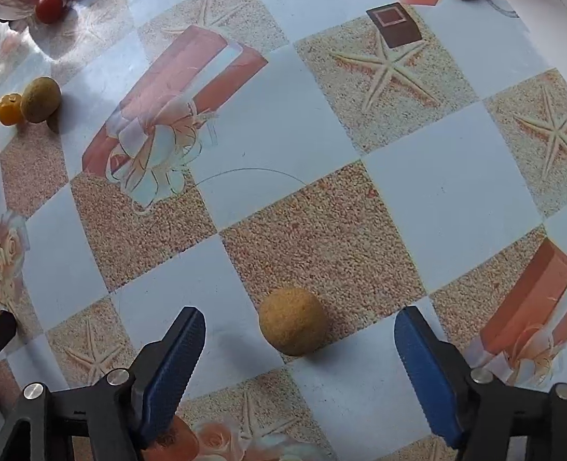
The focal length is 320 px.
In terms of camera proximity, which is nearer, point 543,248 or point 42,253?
point 543,248

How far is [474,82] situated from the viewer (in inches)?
4.60

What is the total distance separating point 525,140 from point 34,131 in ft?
0.895

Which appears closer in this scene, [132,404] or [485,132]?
[132,404]

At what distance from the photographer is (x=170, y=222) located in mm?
135

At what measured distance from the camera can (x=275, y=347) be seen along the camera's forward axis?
0.379 feet

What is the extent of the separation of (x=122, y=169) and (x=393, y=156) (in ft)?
0.407

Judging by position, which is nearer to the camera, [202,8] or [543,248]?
[543,248]

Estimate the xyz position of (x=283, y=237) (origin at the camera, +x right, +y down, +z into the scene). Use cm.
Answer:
(0.0, 0.3, 12.9)

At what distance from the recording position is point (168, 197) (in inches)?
5.32

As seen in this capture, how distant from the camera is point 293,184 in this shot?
12.9 cm

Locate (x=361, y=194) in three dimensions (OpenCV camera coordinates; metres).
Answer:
(0.031, -0.014, 0.125)

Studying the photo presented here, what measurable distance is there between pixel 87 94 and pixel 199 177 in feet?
0.300

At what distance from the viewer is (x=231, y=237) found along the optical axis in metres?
0.132

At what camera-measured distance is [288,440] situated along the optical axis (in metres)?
0.124

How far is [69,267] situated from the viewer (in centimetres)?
14.2

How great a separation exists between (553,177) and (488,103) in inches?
1.88

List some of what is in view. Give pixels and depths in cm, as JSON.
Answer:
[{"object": "tan round longan", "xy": [292, 320], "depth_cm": 11.0}]
